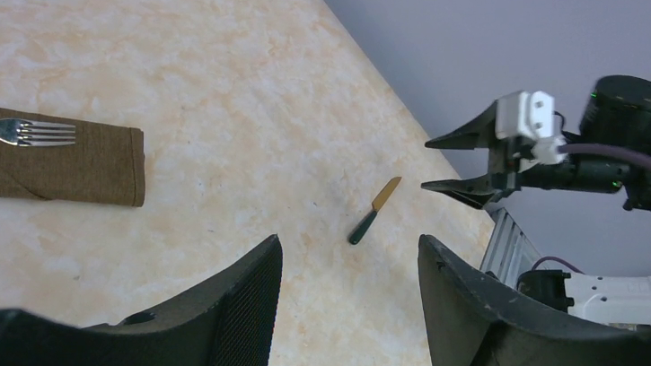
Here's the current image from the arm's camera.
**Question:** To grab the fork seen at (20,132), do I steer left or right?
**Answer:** The answer is left.

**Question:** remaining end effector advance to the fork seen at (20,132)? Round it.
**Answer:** Approx. 7 inches.

